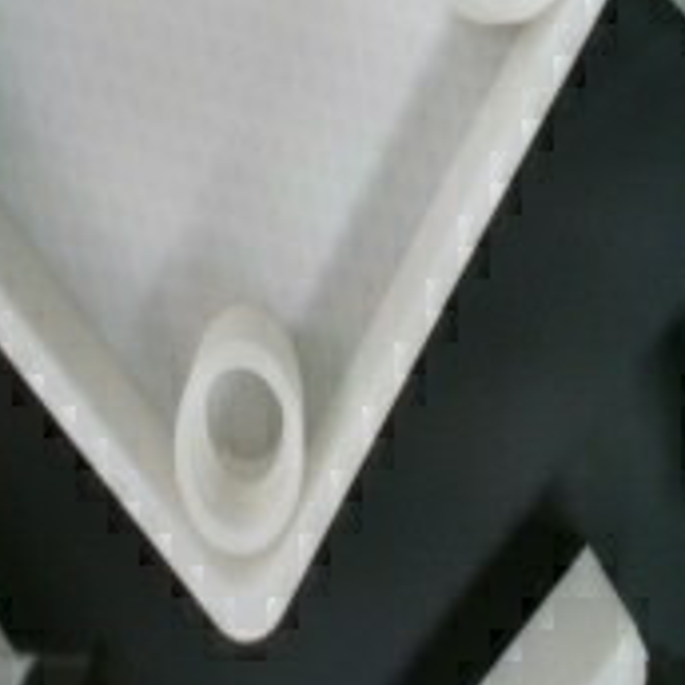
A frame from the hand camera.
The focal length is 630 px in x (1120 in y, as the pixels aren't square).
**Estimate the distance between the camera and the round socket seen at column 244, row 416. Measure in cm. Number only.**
18.8

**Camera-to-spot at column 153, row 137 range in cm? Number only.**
17.5

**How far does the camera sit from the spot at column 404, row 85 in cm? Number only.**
17.8

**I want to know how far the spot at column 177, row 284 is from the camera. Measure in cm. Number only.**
18.1

